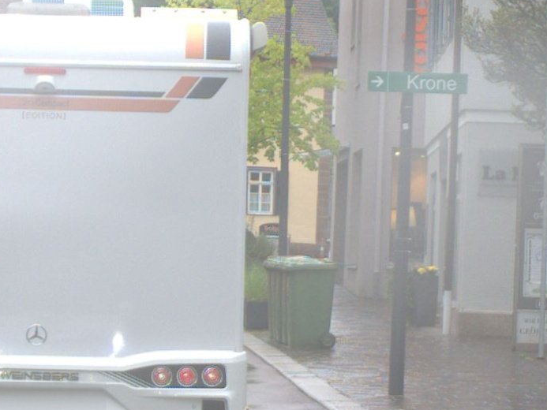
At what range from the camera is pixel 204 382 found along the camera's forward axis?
13.8 meters

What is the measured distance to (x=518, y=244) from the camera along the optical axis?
36.9 meters

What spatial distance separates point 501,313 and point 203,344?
22994 millimetres

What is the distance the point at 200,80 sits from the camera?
559 inches

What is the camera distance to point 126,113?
14.1 m

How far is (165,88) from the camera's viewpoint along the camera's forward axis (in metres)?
14.2

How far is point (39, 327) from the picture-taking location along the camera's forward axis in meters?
14.1

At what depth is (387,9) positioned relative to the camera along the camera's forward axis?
57498mm

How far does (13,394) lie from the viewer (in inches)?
552

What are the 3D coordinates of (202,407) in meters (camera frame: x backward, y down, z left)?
(-14.12, 1.05, 0.37)

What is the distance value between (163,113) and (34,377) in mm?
1533

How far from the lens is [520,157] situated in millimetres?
36932

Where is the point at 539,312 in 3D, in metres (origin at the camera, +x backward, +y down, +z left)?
(-33.72, 1.33, -3.30)

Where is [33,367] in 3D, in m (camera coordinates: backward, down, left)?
(-14.07, 0.85, 1.25)
